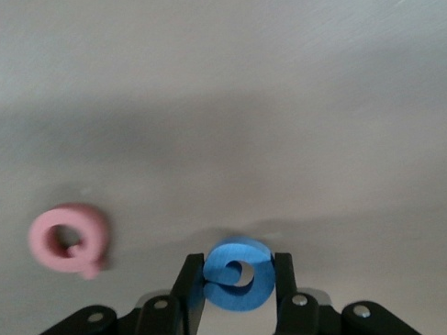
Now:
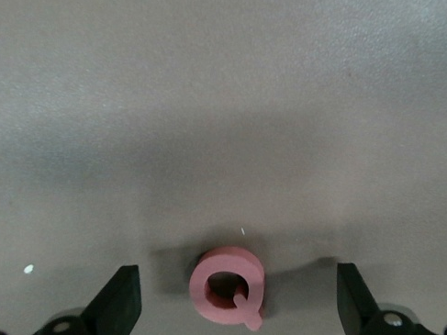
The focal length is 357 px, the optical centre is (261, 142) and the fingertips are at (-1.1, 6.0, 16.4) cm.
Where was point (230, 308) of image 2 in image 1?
[67, 258]
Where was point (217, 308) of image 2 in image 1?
[55, 256]
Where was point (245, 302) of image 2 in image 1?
[80, 254]
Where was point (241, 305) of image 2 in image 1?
[77, 256]
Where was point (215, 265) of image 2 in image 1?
[56, 217]
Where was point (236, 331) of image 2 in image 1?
[69, 279]
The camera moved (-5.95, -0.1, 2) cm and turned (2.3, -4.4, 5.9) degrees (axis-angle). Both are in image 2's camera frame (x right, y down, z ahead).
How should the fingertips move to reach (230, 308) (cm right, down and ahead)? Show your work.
In image 1: (67, 258)
Lens distortion: small
With the camera's turn undone = (67, 258) rotated by (-2.3, 4.4, -5.9) degrees = (112, 287)
Disparity in x = 112 - 230 = -118 px
Pixels from centre = 112 - 261 = -149 px
Depth = (focal length * move right - pixels from centre * move ahead) / disparity = (357 * (-5.95) - (-149) * 2) / (-118) = (-2124.15 - (-298)) / (-118) = -1826.15 / (-118) = 15.5 cm
Right of the camera = (x - centre x) * depth / focal length = (230 - 261) * 15.5 / 357 = -1.3 cm
Down from the camera = (y - centre y) * depth / focal length = (308 - 142) * 15.5 / 357 = 7.2 cm
From the fingertips = (right, down, depth) - fingertips = (-1.3, 7.2, 15.5) - (-1.1, 6.0, 16.4) = (-0.2, 1.2, -0.9) cm
Between the fingers? maybe
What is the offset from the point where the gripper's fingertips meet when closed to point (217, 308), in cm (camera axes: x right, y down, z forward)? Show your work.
In image 1: (55, 256)
Lens distortion: small
With the camera's turn undone = (55, 256) rotated by (-2.3, 4.4, -5.9) degrees = (100, 286)
Disparity in x = 100 - 217 = -117 px
Pixels from centre = 100 - 261 = -161 px
Depth = (focal length * move right - pixels from centre * move ahead) / disparity = (357 * (-5.95) - (-161) * 2) / (-117) = (-2124.15 - (-322)) / (-117) = -1802.15 / (-117) = 15.4 cm
Right of the camera = (x - centre x) * depth / focal length = (217 - 261) * 15.4 / 357 = -1.9 cm
Down from the camera = (y - centre y) * depth / focal length = (308 - 142) * 15.4 / 357 = 7.2 cm
From the fingertips = (right, down, depth) - fingertips = (-1.9, 7.2, 15.4) - (-1.1, 6.0, 16.4) = (-0.8, 1.2, -1.0) cm
Between the fingers? maybe
